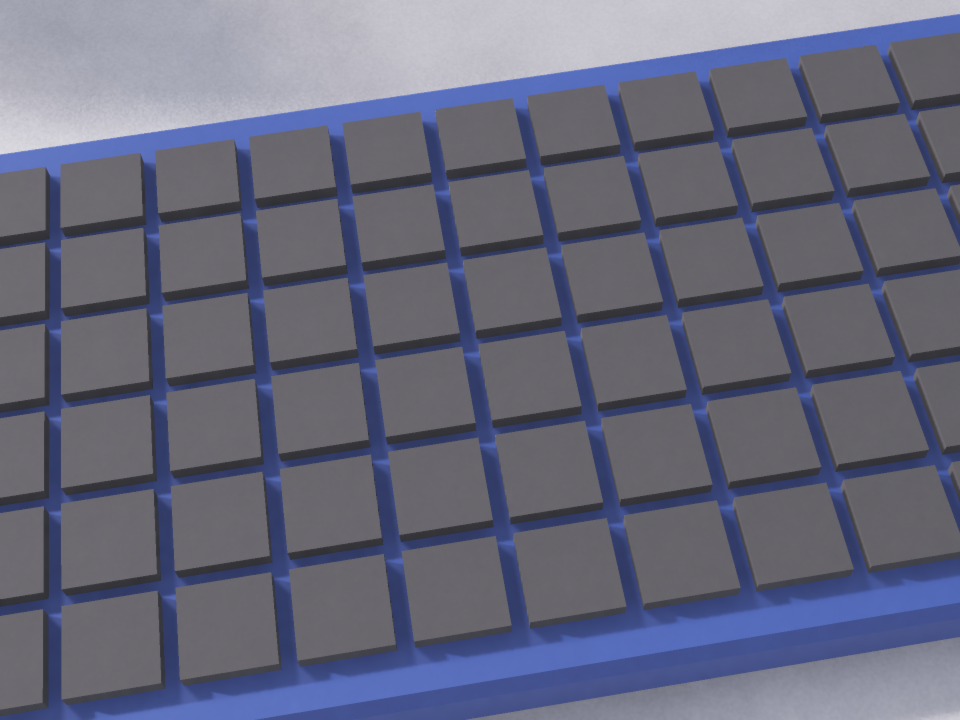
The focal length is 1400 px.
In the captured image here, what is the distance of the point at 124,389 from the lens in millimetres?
256

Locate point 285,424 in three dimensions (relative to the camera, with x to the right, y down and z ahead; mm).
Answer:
(-34, 11, 249)

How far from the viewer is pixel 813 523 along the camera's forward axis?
23.5 cm

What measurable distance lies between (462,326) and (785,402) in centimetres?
6.0

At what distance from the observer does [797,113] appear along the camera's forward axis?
28.1 centimetres

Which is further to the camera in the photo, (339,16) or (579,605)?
(339,16)

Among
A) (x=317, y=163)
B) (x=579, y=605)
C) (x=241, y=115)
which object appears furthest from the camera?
(x=241, y=115)

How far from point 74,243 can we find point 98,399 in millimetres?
34

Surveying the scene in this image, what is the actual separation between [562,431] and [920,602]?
0.066m

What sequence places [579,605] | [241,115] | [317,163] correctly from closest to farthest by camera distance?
[579,605]
[317,163]
[241,115]

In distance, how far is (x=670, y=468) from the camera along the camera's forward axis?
0.241 m

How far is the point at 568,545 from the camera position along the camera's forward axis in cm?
23.4

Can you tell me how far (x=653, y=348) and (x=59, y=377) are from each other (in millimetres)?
109

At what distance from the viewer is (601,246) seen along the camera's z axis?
10.46 inches

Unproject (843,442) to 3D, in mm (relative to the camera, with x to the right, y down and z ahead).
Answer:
(63, 14, 242)

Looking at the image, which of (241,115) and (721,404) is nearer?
(721,404)

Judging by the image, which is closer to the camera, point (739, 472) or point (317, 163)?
point (739, 472)

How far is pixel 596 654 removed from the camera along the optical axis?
22.8 cm

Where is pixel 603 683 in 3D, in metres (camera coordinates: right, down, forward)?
(0.020, 0.053, 0.230)

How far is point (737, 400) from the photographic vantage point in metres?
0.247

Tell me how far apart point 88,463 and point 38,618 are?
0.095ft

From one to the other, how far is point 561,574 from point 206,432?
0.068 m

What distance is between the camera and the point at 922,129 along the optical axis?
279 mm
